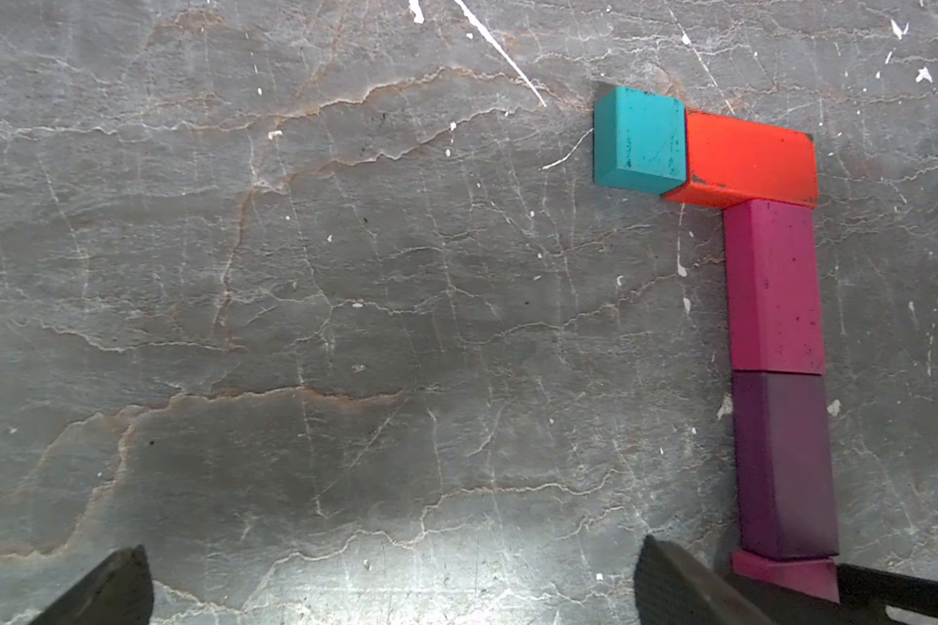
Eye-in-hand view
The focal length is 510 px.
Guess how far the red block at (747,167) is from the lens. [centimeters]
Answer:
The red block at (747,167) has a depth from the camera of 19.3 cm.
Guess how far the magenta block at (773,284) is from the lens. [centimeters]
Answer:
The magenta block at (773,284) has a depth from the camera of 18.9 cm.
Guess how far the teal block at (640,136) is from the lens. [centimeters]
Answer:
The teal block at (640,136) has a depth from the camera of 18.4 cm.
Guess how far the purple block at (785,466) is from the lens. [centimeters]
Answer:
The purple block at (785,466) has a depth from the camera of 18.0 cm.
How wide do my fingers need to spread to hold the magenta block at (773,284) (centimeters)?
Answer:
From the image, the width of the magenta block at (773,284) is estimated at 3.3 cm.
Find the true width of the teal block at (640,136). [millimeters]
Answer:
The teal block at (640,136) is roughly 33 mm across.
